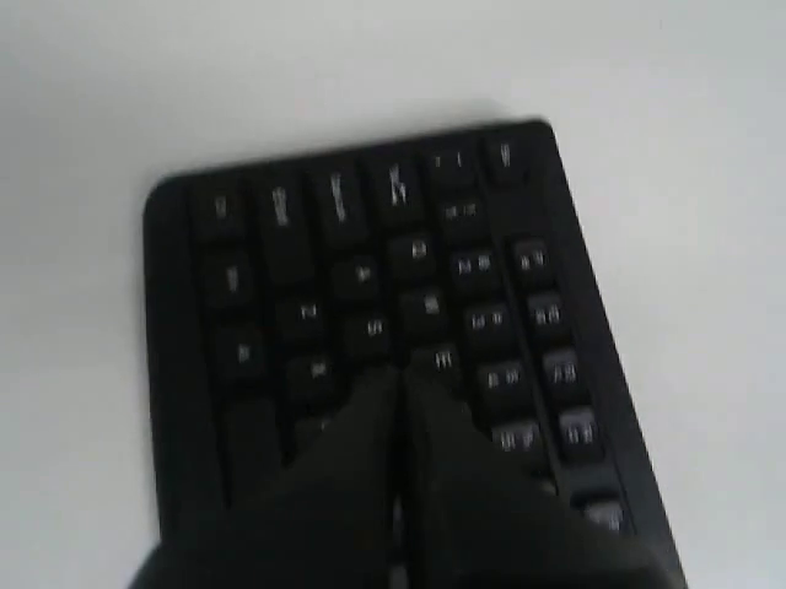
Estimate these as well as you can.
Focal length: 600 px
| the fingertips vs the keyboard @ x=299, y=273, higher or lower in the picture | lower |
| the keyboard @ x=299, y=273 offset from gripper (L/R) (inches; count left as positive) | +1 |
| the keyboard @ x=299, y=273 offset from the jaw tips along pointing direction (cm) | 8 |
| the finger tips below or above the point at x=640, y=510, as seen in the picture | above |
